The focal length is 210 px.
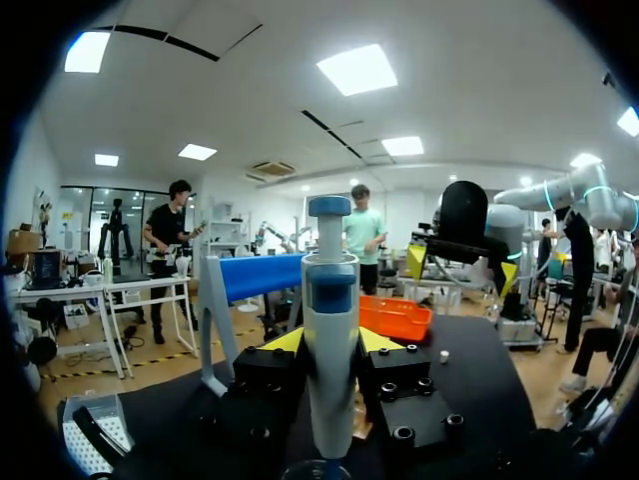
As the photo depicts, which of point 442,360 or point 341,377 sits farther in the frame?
point 442,360

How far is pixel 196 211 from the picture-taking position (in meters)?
4.244

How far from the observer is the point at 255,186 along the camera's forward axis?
17.196ft

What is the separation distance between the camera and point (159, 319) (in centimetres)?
152.1

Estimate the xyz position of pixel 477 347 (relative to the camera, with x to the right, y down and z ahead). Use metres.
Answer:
(0.443, 0.290, 0.472)

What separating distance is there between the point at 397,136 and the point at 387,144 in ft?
0.807

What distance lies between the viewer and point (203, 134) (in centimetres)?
242.2

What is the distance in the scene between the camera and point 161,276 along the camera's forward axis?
4.539 ft

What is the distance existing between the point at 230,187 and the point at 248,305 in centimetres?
310.3

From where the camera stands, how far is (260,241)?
3.111 m

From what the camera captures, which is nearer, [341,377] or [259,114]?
[341,377]

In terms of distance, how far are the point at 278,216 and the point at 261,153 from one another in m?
2.646

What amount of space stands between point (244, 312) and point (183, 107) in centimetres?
293.4

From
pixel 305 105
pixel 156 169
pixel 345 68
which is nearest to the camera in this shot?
pixel 345 68

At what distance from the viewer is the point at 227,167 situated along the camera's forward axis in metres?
3.908

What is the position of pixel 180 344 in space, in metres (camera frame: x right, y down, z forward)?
(-1.525, 0.958, 1.611)

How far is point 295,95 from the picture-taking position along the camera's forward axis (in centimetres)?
185.6

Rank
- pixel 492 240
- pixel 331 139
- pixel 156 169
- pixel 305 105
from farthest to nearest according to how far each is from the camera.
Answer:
pixel 156 169 → pixel 331 139 → pixel 305 105 → pixel 492 240

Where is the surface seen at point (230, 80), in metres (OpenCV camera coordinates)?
(-1.001, -1.709, 1.438)

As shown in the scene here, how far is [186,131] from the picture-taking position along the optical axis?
2217mm

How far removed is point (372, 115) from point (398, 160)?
1.563m

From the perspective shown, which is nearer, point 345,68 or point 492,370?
point 492,370

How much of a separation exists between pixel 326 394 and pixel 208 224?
480.8cm
